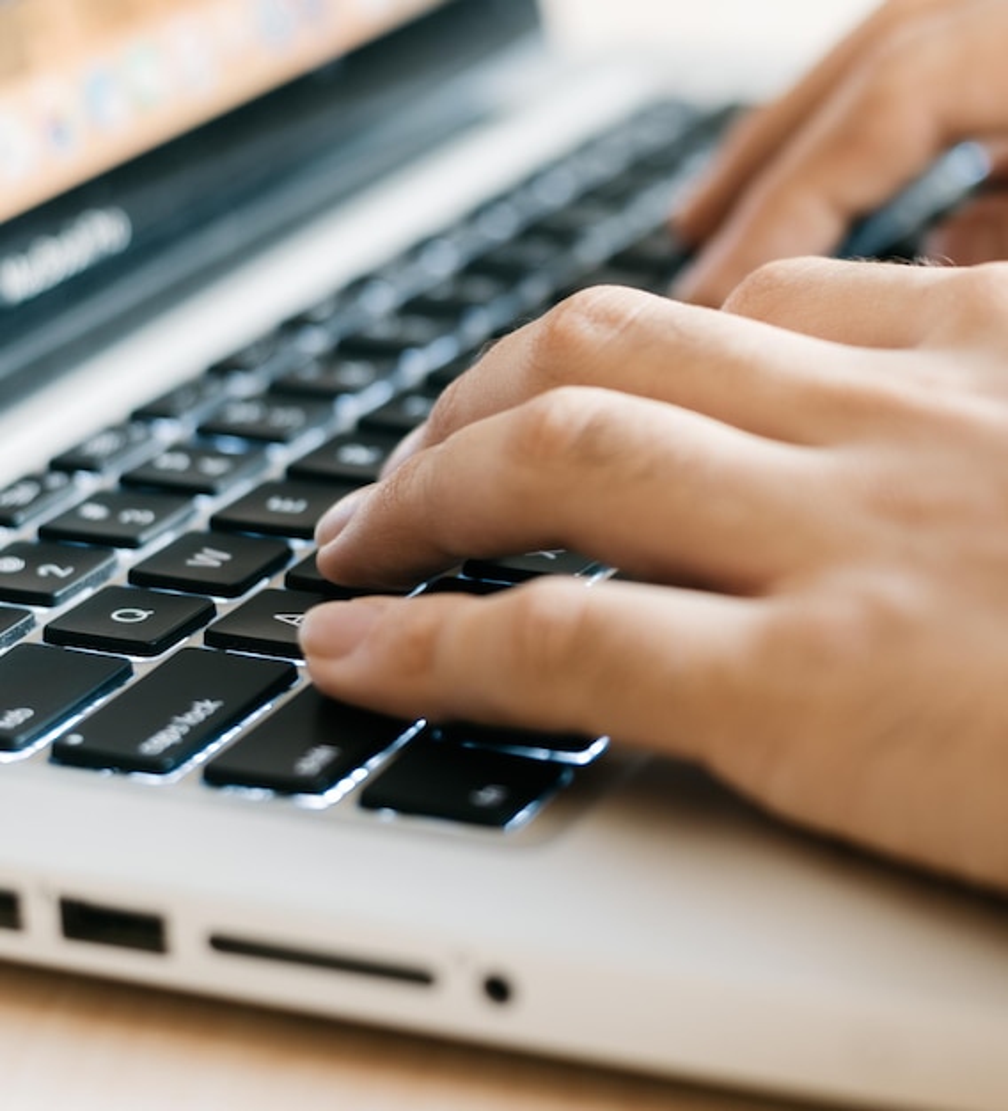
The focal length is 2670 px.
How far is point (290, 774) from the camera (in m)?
0.32
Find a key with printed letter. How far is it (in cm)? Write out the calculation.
Location: (174, 712)
Edge pixels: (59, 762), (291, 664)
Size in the image = sqrt((291 - 59)**2 + (762 - 664)**2) = 252 px
True size ~ 3.1 cm
Depth = focal length * true size / size in the image = 2670 * 3.1 / 252 = 32.8 cm
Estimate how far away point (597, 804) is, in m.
0.32
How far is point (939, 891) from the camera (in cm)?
29.8
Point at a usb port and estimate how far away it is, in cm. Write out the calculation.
Location: (112, 927)
Edge pixels: (61, 914), (165, 939)
Size in the image = sqrt((165 - 61)**2 + (939 - 914)**2) = 107 px
True size ~ 1.2 cm
Depth = focal length * true size / size in the image = 2670 * 1.2 / 107 = 29.9 cm
